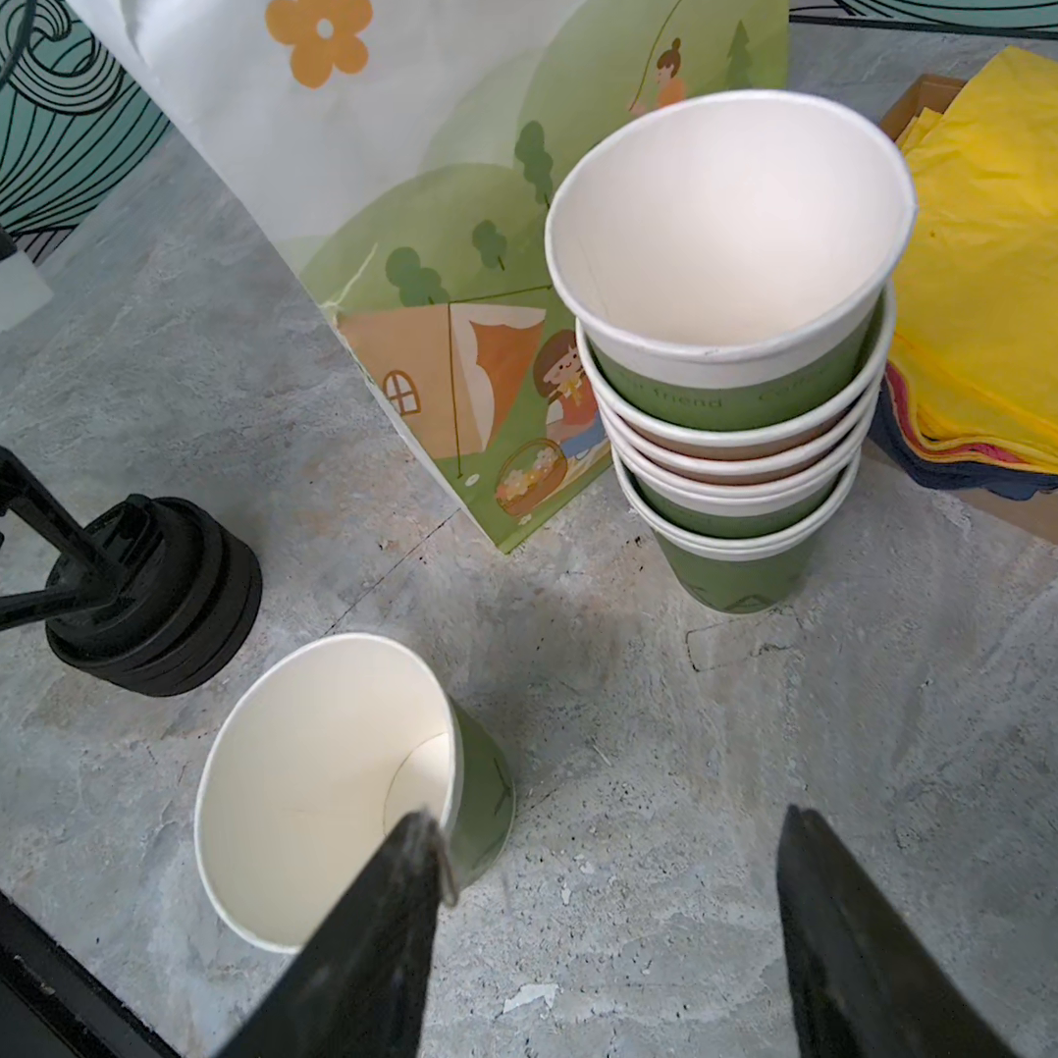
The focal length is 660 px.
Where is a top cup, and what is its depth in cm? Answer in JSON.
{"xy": [731, 218], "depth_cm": 19.8}
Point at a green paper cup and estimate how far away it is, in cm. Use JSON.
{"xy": [345, 745], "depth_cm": 27.7}
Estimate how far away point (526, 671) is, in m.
0.330
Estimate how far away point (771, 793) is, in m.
0.286
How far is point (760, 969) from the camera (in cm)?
25.9
